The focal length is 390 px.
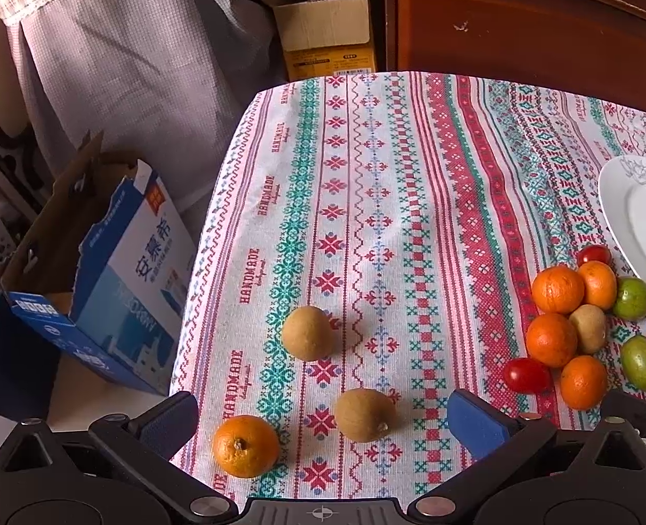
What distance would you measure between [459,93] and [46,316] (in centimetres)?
49.6

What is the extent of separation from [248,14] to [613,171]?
0.449 m

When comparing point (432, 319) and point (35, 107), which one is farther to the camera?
point (35, 107)

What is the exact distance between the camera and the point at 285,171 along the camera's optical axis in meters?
0.299

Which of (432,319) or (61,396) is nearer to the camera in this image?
(432,319)

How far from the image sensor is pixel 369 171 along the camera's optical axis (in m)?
0.295

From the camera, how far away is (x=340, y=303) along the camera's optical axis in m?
0.227

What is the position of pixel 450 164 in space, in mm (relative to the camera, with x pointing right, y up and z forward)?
(102, 80, 293)

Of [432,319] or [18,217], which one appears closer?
[432,319]

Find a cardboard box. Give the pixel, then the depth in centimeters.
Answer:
(323,22), 44.4 centimeters

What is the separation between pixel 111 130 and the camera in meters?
0.450

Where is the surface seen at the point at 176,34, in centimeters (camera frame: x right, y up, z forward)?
(-17.4, 27.8, 38.0)

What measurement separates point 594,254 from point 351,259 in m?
0.166

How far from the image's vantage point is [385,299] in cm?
22.5

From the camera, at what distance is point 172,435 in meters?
0.103

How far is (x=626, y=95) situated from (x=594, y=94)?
0.048 meters

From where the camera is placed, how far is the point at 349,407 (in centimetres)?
16.5

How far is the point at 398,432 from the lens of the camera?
178mm
